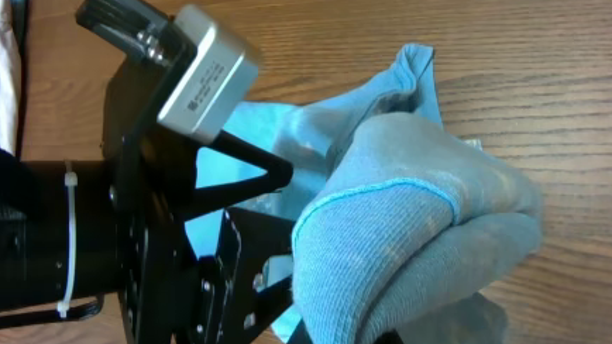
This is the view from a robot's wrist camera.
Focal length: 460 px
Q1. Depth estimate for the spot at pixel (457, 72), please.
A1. 0.363 m

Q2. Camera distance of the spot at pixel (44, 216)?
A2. 0.174 m

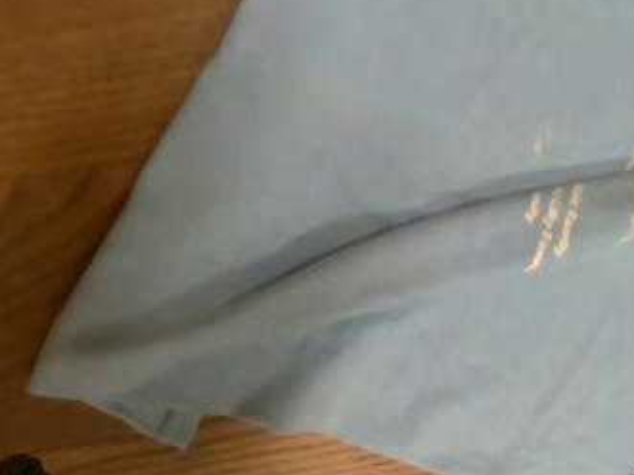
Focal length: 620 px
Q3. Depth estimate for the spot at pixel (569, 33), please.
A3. 0.287 m

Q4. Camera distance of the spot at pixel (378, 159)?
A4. 0.286 m

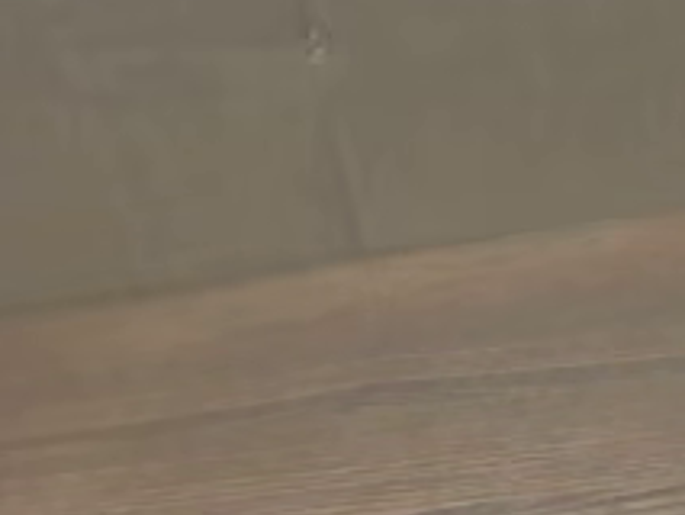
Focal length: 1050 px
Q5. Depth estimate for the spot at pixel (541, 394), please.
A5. 0.464 m

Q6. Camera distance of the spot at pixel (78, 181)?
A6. 0.653 m

